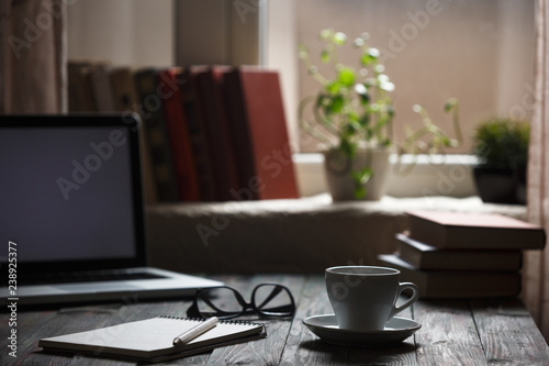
<question>How long is the white saucer, as best you can tell?
(a) 0.19 m
(b) 0.13 m</question>
<answer>(b) 0.13 m</answer>
<question>How far is the eyeglasses @ column 237, row 303 to the spiral notebook @ column 153, row 339?
(a) 0.27 m
(b) 0.19 m</question>
<answer>(a) 0.27 m</answer>
<question>Tell me how far into the scene the red book @ column 215, row 129 sits, measured from the camera.
(a) 2.04 m
(b) 0.96 m</question>
<answer>(a) 2.04 m</answer>
<question>What is the true length of the eyeglasses, not its size in pixels?
(a) 0.13 m
(b) 0.22 m</question>
<answer>(a) 0.13 m</answer>
<question>Length of the red book @ column 215, row 129 (longest side)?
(a) 0.22 m
(b) 0.11 m
(c) 0.05 m</question>
<answer>(a) 0.22 m</answer>
<question>how long the spiral notebook in real life
(a) 0.24 m
(b) 0.14 m</question>
<answer>(a) 0.24 m</answer>
